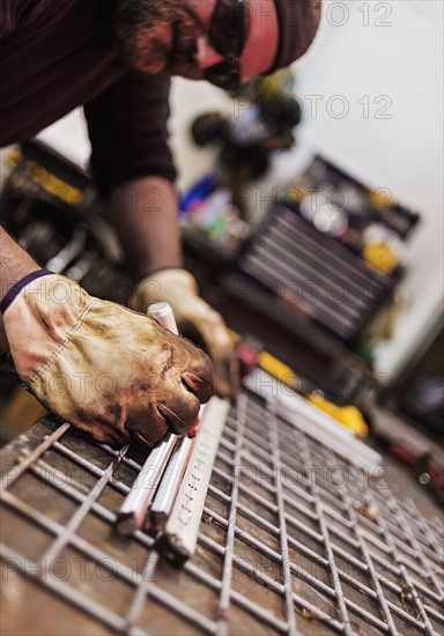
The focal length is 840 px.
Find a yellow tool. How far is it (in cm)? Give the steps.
Pixel: (315, 398)
Edge pixels: (259, 356), (368, 431)
Apparent size = √((368 − 259)² + (431 − 356)²) = 132 px
Actual size ≈ 20.7 cm
Distance = focal length × actual size ÷ apparent size = 840 × 20.7 ÷ 132 = 131.7 cm
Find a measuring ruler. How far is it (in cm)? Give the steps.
Pixel: (193, 487)
Edge pixels: (171, 562), (220, 398)
Apparent size = √((220 − 171)² + (562 − 398)²) = 171 px
Actual size ≈ 15.6 cm
Distance = focal length × actual size ÷ apparent size = 840 × 15.6 ÷ 171 = 76.6 cm
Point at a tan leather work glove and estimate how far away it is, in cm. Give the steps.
Pixel: (192, 320)
Edge pixels: (154, 274), (237, 391)
Apparent size = √((237 − 154)² + (391 − 274)²) = 143 px
Actual size ≈ 18.4 cm
Distance = focal length × actual size ÷ apparent size = 840 × 18.4 ÷ 143 = 108.1 cm
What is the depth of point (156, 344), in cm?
82.2
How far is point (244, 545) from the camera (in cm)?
78.0
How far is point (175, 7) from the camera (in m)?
0.939
